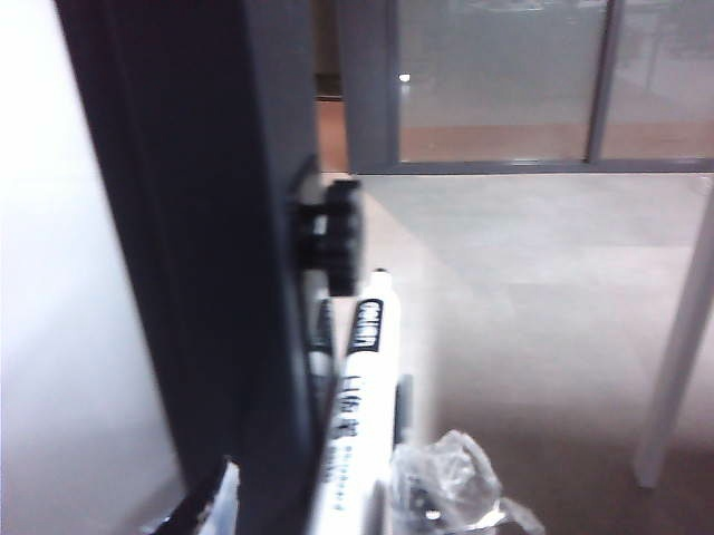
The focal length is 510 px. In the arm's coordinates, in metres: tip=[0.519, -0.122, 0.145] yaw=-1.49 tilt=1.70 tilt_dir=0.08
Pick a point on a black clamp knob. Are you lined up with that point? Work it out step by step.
Black clamp knob: at (328, 235)
Spot straight below the gripper: (315, 463)
Gap right in the image ≈ 0.005 m
Gap up in the image ≈ 0.009 m
Image right, in the arm's axes = (cos(yaw), sin(yaw)) = (cos(-1.49), sin(-1.49)) = (0.081, -0.997)
Image up, in the arm's axes = (-sin(yaw), cos(yaw)) = (0.997, 0.081)
Move = gap right * image right + gap up * image up = 0.005 * (0.081, -0.997) + 0.009 * (0.997, 0.081) = (0.009, -0.004) m
Target = tip + move = (0.519, -0.122) + (0.009, -0.004) = (0.528, -0.126) m
Distance to move = sqrt(0.009^2 + (-0.004)^2) = 0.010 m
Lined up (within 0.02 m)? 0.010 < 0.02, so yes
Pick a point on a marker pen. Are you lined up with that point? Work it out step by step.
Marker pen: at (359, 391)
Spot straight below the gripper: (315, 463)
Gap right in the image ≈ 0.008 m
Gap up in the image ≈ 0.021 m
Image right, in the arm's axes = (cos(yaw), sin(yaw)) = (cos(-1.49), sin(-1.49)) = (0.081, -0.997)
Image up, in the arm's axes = (-sin(yaw), cos(yaw)) = (0.997, 0.081)
Move = gap right * image right + gap up * image up = 0.008 * (0.081, -0.997) + 0.021 * (0.997, 0.081) = (0.022, -0.006) m
Target = tip + move = (0.519, -0.122) + (0.022, -0.006) = (0.541, -0.128) m
Distance to move = sqrt(0.022^2 + (-0.006)^2) = 0.023 m
Lined up (within 0.02 m)? 0.023 >= 0.02, so no
